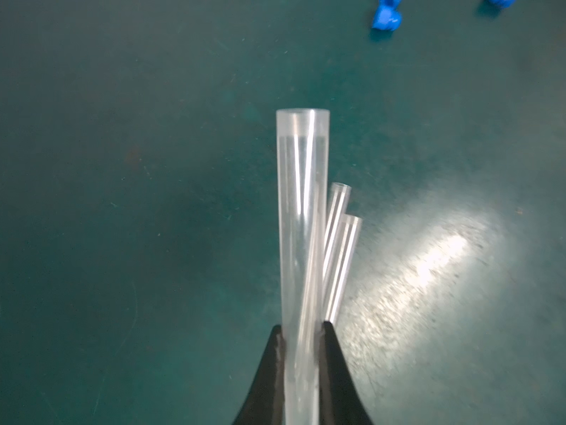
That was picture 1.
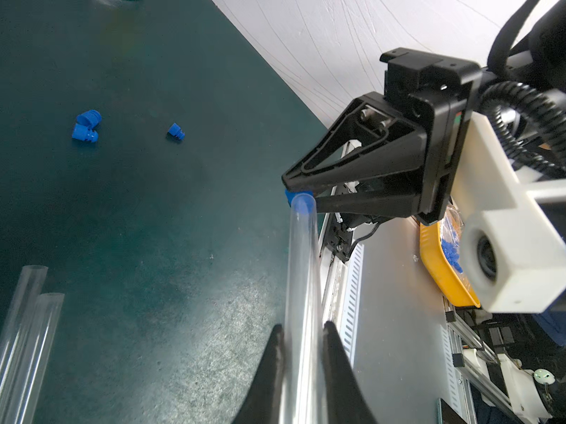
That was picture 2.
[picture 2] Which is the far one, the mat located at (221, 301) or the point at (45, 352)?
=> the mat located at (221, 301)
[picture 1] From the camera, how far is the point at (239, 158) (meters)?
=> 0.211 m
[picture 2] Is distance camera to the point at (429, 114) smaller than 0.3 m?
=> yes
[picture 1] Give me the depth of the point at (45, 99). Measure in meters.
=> 0.222 m
